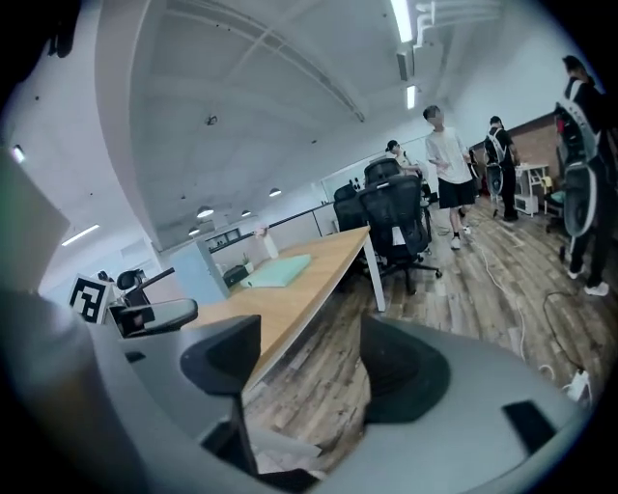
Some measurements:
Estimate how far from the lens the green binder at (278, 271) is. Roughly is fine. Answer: about 26in
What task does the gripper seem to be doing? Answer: No clear task yet; its jaws are open and empty.
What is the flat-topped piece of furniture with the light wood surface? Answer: It is a table or desk.
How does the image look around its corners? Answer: The corners are dark, as the wide-angle lens gives a rounded view.
